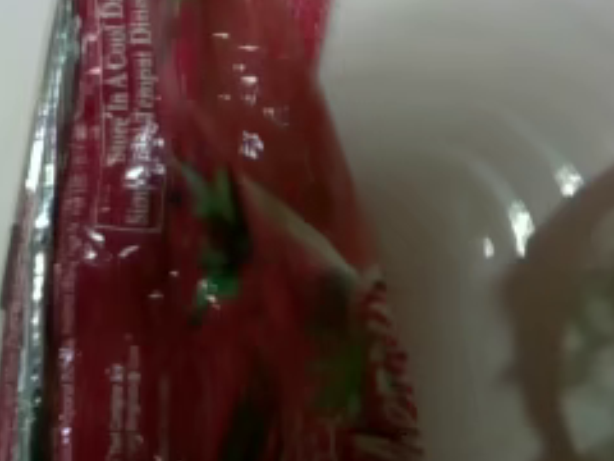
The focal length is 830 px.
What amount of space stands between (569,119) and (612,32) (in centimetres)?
1.1

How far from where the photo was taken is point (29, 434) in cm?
8.0

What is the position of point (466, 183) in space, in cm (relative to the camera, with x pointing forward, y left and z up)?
(10.0, -1.9, 0.6)

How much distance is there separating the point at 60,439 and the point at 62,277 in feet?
0.05

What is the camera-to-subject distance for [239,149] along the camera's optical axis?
3.53 inches

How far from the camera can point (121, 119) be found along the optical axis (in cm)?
8.7

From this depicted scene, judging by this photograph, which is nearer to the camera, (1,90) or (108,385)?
(108,385)

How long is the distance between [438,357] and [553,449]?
0.053 ft

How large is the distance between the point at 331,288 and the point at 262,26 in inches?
1.18

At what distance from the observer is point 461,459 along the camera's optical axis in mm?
99

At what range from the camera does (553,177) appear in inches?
3.89

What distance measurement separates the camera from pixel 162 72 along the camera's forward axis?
88mm

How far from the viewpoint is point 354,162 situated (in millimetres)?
102

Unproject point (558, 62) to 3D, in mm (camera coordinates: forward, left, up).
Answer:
(99, -29, 19)

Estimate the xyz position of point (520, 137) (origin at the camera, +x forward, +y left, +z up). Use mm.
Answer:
(99, -24, 11)

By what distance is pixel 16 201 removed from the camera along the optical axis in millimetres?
101

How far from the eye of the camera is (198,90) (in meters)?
0.09
